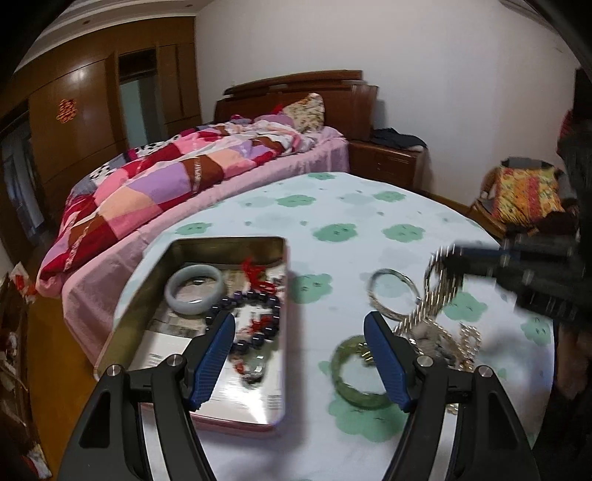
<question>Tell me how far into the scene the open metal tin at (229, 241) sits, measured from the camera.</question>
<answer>Somewhere near 26cm.</answer>
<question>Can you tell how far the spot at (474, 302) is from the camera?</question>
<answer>Estimated at 21cm.</answer>
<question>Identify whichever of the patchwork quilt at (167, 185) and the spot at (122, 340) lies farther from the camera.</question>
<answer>Farther: the patchwork quilt at (167, 185)</answer>
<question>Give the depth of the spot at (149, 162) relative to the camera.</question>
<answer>About 89cm from the camera.</answer>
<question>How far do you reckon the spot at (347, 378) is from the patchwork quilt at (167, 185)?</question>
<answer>Just about 90cm.</answer>
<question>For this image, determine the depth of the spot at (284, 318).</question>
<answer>That's 16cm.</answer>
